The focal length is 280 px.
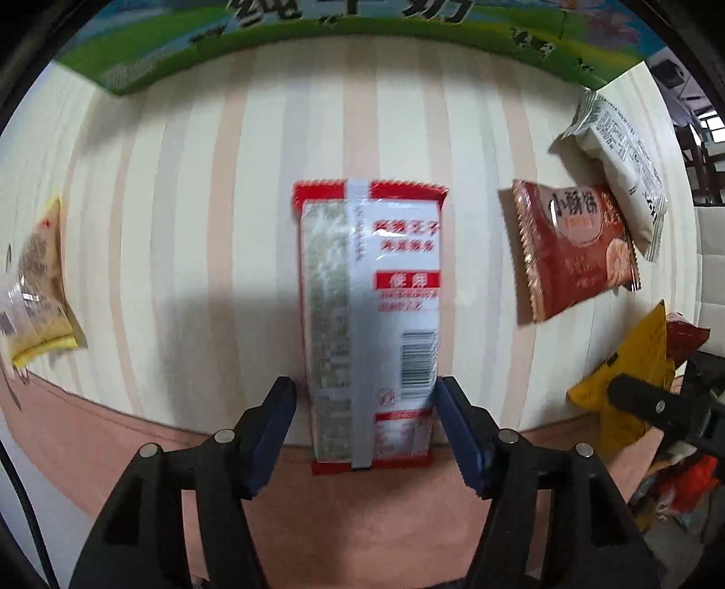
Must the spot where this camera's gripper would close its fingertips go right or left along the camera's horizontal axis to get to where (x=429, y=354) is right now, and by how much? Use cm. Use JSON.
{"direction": "right", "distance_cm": 2.9}

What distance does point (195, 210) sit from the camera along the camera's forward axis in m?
0.116

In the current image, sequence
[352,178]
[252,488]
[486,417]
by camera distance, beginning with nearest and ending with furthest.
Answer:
1. [252,488]
2. [486,417]
3. [352,178]

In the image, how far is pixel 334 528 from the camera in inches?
5.76

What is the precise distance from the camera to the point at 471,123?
0.115 metres

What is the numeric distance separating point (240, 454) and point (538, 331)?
150 millimetres

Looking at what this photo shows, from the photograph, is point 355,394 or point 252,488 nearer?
point 252,488

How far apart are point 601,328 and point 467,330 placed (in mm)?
107

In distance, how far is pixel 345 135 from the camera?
0.114m

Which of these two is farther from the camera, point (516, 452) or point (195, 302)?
point (195, 302)

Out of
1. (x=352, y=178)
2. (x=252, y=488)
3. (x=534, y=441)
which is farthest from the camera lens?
(x=534, y=441)

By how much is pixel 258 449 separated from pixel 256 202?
0.104 metres

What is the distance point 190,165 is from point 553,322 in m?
0.217

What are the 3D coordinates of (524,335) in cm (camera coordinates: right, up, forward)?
(8.8, -1.5, 13.2)

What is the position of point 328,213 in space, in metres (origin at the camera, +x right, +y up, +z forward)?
(-0.014, 0.038, 0.106)

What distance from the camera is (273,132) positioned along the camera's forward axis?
112mm

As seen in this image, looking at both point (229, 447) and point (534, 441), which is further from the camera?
point (534, 441)

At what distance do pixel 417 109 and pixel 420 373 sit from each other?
0.130 meters

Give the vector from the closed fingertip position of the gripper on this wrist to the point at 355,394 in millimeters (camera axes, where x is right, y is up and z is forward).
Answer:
(-3, -3, -12)

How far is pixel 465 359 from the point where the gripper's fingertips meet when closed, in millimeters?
53

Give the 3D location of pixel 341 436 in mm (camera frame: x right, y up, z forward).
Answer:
(-10, -60, 122)

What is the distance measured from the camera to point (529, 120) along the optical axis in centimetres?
11.4

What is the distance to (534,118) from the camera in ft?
0.372

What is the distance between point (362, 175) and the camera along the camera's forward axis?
0.118 meters

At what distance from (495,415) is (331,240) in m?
0.129

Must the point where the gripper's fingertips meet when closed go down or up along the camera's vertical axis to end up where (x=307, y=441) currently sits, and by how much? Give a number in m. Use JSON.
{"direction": "down", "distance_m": 0.037}

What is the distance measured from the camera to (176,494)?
55 millimetres
